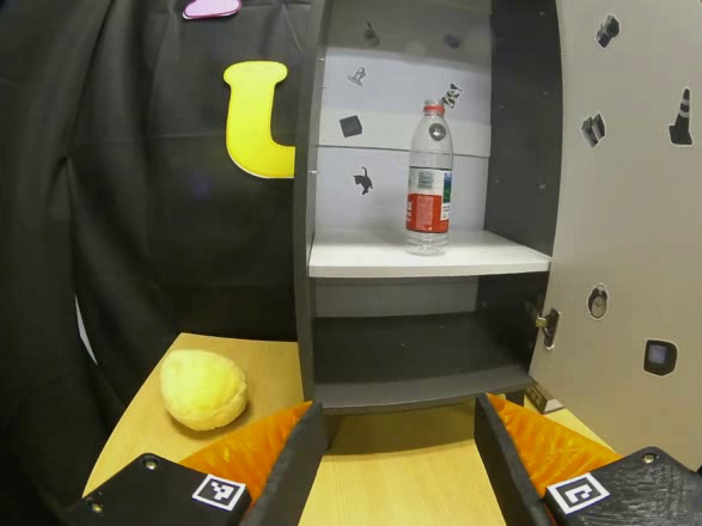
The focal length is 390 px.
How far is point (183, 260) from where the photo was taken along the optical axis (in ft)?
2.806

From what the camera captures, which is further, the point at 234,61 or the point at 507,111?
the point at 234,61

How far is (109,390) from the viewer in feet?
3.060

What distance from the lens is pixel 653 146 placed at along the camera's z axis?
0.272 metres

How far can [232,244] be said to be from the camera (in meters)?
0.854

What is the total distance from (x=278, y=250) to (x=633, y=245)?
715mm

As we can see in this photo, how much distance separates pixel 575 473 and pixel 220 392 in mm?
531

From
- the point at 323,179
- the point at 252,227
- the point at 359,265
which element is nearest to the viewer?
the point at 359,265

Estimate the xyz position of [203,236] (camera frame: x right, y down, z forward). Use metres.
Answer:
(-0.346, -0.063, 0.844)

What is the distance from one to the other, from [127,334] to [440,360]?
81.7 cm

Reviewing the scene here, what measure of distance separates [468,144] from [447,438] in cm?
60.5

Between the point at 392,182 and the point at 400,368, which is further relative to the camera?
the point at 392,182

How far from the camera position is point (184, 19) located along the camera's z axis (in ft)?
2.321

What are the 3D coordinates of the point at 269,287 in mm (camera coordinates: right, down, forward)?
(-193, 68, 888)

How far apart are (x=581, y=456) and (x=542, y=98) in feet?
1.856

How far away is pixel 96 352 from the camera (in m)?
0.896

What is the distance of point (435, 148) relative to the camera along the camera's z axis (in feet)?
1.480

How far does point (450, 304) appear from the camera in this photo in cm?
75.1

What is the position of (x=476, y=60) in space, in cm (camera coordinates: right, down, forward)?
(24.2, -45.8, 62.9)

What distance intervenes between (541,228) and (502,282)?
157 millimetres

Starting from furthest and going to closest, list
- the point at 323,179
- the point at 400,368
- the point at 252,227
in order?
1. the point at 252,227
2. the point at 323,179
3. the point at 400,368

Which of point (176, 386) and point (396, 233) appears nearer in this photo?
point (176, 386)

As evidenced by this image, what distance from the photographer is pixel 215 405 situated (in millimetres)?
510
